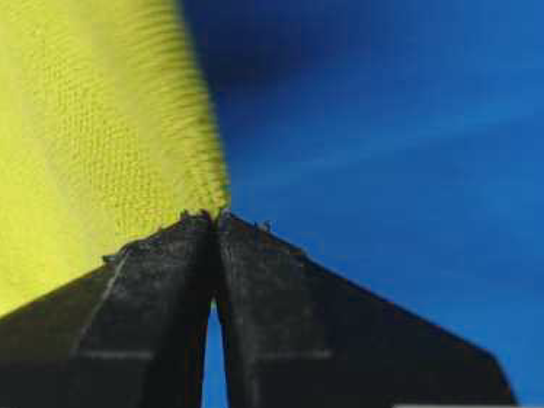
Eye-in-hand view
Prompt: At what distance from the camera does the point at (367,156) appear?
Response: 293 millimetres

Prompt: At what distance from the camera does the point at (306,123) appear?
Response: 292 millimetres

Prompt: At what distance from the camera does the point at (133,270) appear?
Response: 116 millimetres

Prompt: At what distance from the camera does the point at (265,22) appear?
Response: 291 millimetres

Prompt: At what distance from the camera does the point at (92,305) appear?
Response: 101 millimetres

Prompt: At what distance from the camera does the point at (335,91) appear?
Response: 292 millimetres

